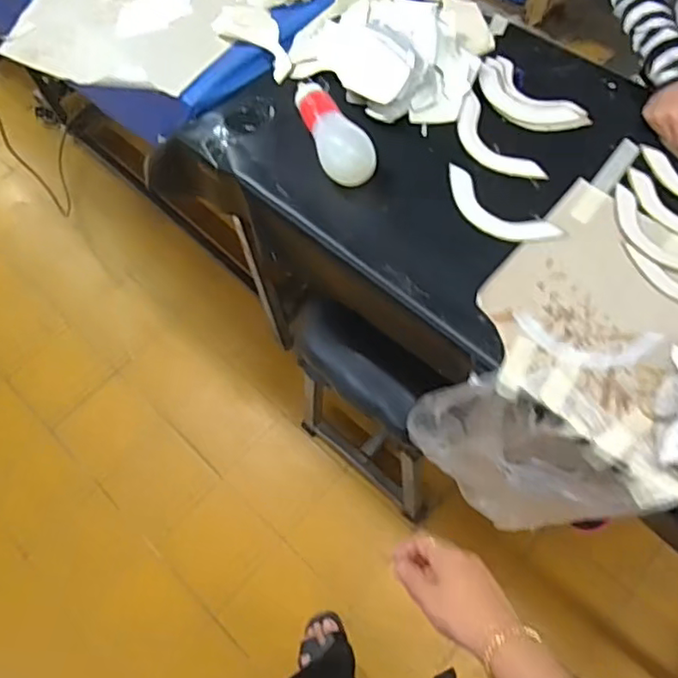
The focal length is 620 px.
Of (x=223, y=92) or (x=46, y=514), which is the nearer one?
(x=223, y=92)

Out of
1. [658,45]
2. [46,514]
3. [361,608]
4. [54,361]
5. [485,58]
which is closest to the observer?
[658,45]

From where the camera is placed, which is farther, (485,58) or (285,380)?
(285,380)

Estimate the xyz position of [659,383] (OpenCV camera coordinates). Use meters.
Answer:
(0.350, 0.047, 0.671)

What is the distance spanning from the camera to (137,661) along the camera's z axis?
52.54 inches

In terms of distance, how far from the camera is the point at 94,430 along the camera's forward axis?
151.2 cm

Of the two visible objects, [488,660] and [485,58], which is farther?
[485,58]

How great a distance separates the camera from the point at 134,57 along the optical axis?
943mm

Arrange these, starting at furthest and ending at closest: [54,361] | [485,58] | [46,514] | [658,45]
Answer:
[54,361] > [46,514] > [485,58] > [658,45]

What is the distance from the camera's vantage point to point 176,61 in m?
0.929

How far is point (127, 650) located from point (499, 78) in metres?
1.304

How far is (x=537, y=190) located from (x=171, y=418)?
3.436ft

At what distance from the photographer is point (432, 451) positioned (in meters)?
0.918

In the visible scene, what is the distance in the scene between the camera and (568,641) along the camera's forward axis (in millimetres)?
1275

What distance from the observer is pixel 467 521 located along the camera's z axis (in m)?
1.370

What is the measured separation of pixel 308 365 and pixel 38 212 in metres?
1.174

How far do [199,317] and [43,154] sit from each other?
75.8 centimetres

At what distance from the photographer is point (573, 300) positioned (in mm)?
730

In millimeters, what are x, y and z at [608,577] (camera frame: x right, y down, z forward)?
(559, 489, 1305)

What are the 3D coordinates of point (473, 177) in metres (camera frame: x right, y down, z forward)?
(0.181, -0.218, 0.816)

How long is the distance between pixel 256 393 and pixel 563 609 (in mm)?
808

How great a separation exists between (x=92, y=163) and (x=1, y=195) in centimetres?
29.5

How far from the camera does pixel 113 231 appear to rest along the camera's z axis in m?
1.751
